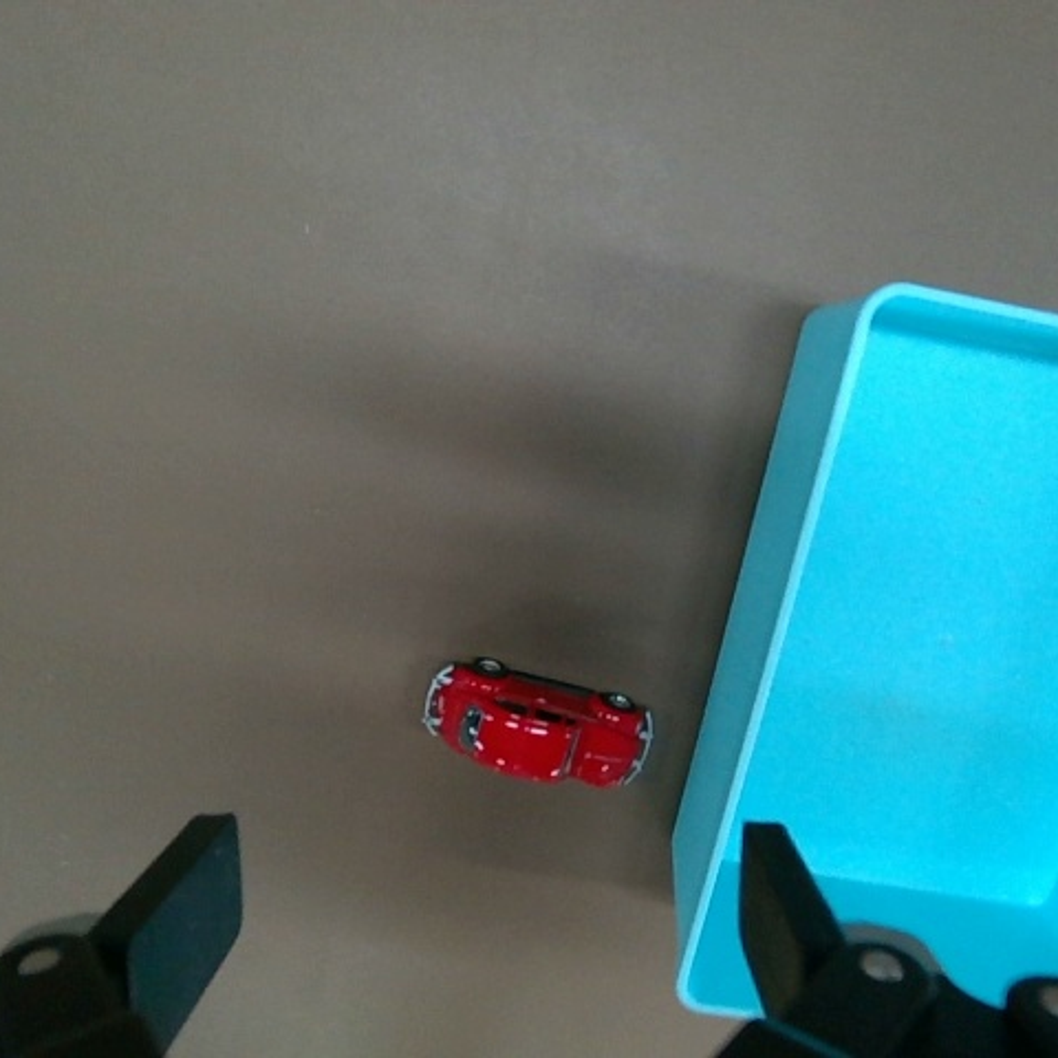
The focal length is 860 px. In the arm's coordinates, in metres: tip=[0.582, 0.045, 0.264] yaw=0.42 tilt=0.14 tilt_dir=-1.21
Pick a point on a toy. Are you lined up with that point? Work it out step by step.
Toy: at (527, 726)
Going straight down, the gripper lands at: (530, 517)
Offset right in the picture ~ -0.003 m
Offset up in the picture ~ -0.095 m
Picture right, in the arm's axes = (cos(yaw), sin(yaw)) = (cos(0.42), sin(0.42)) = (0.913, 0.408)
Picture up, in the arm's axes = (-sin(yaw), cos(yaw)) = (-0.408, 0.913)
Move = offset right * picture right + offset up * picture up = -0.003 * (0.913, 0.408) + (-0.095) * (-0.408, 0.913) = (0.036, -0.088) m
Goal = tip + move = (0.582, 0.045) + (0.036, -0.088) = (0.618, -0.043) m
Distance to move = sqrt(0.036**2 + (-0.088)**2) = 0.095 m
Lined up (within 0.02 m)? 0.095 >= 0.02, so no
